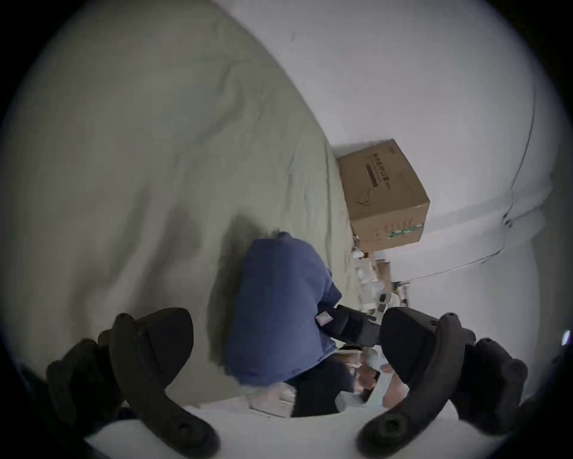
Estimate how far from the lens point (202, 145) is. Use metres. 0.139
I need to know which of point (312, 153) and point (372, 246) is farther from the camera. point (372, 246)
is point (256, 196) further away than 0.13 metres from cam yes
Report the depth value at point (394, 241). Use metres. 1.035
